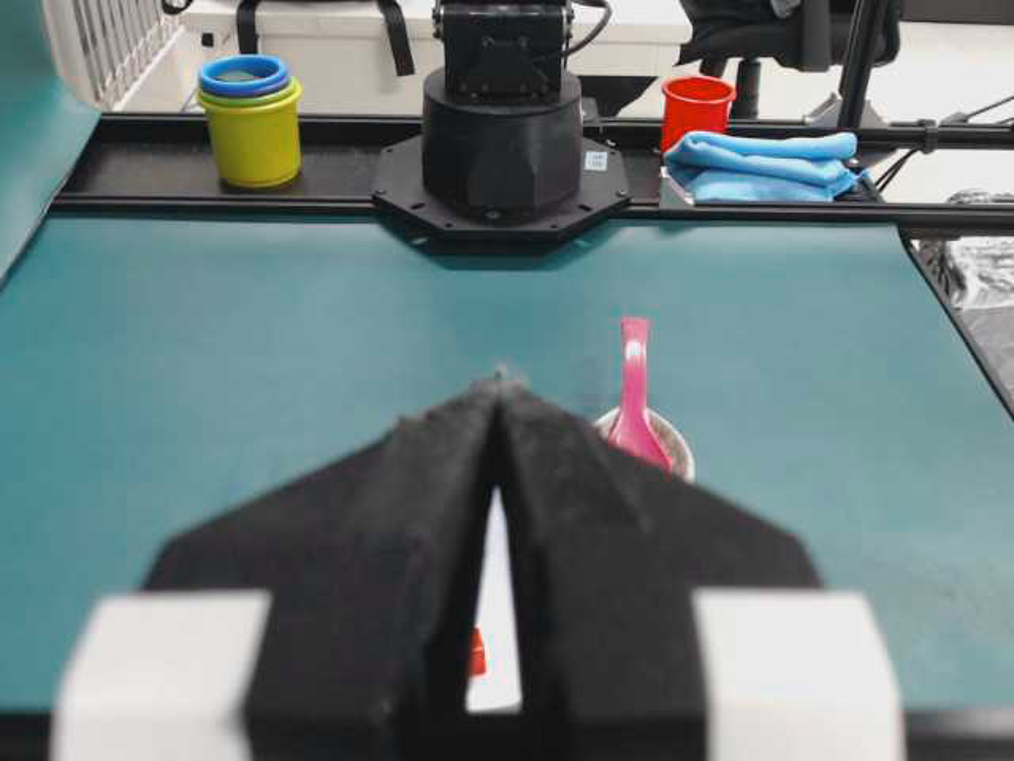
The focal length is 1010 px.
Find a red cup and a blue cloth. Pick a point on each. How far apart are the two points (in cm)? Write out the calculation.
Red cup: pixel (696, 108), depth ≈ 82.8 cm
Blue cloth: pixel (761, 167), depth ≈ 79.8 cm
Gap in the image plane ≈ 7.1 cm
Depth gap = 82.8 − 79.8 = 3.0 cm
Total distance = √(gap in the image plane² + depth gap²) = √(7.1² + 3.0²) = 7.7 cm
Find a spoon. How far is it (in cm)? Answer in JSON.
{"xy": [634, 398], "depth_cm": 52.3}
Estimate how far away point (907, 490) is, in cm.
50.1
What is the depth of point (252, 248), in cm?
71.0
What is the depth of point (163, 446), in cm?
52.2
